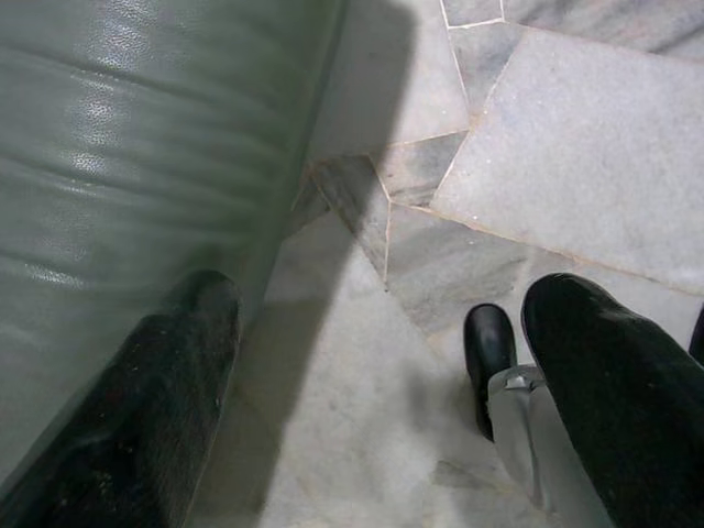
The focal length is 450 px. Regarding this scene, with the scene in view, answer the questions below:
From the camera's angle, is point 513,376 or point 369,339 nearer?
point 513,376

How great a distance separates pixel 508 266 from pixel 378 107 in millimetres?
307

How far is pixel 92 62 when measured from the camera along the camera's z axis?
26.6 centimetres

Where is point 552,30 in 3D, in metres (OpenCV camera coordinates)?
(0.283, -0.331, 0.637)

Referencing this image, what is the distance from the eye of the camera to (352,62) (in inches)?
27.19

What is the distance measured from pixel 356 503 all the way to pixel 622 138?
672 mm

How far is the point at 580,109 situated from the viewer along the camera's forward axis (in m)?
0.63

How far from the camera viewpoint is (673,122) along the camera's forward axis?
615 mm

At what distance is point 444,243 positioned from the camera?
67.1 cm

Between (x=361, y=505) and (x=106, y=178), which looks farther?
(x=361, y=505)

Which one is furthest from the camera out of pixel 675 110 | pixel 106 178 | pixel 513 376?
pixel 675 110

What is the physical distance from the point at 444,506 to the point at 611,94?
0.65 meters

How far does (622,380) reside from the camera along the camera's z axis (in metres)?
0.07

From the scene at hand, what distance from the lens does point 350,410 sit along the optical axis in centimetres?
70.8

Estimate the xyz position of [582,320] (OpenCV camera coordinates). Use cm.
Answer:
(4.3, 1.1, 8.4)

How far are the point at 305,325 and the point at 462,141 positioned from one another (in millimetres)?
368

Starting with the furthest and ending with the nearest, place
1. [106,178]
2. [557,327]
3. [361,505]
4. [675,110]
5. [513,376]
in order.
[361,505] > [675,110] > [513,376] > [106,178] > [557,327]

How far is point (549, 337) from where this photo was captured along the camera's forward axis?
95 mm

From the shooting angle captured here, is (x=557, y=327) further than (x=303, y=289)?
No

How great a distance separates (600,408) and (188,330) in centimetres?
7.0

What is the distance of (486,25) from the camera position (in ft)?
2.14

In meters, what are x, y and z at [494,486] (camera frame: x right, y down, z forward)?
(0.211, 0.334, 0.674)

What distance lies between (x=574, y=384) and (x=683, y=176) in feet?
2.26
